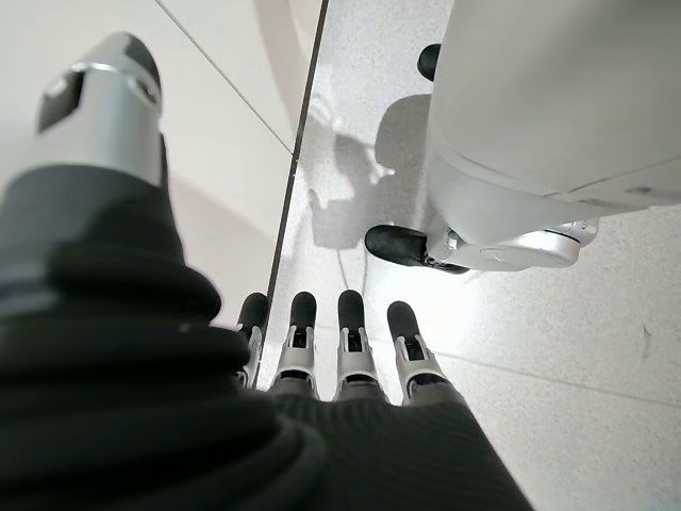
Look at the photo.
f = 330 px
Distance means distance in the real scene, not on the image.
### Measure the straight-line distance from point (262,52) to point (420,53).
around 0.348 m

### I want the depth gap: how far behind point (262,52) is point (289,128)?
around 0.124 m

### Estimate the distance from the camera to point (229,119).
around 0.361 m

### depth from camera for point (657,256)
around 0.545 m

### In this photo, does point (420,53) lie less than 1 m from the point the shot was taken from? True or false?
true

### need distance point (314,161) to point (229,119)
around 0.283 m

### What's the depth of point (670,305) in this frame?
around 0.537 m

